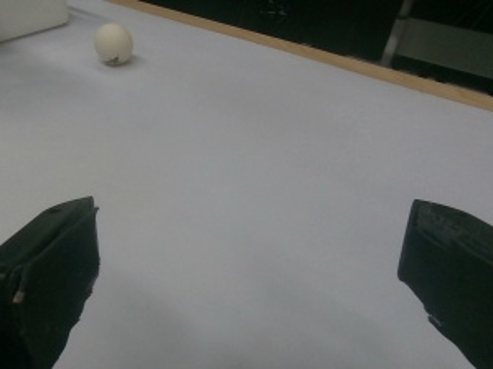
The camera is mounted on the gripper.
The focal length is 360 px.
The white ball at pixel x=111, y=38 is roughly 38 mm across.
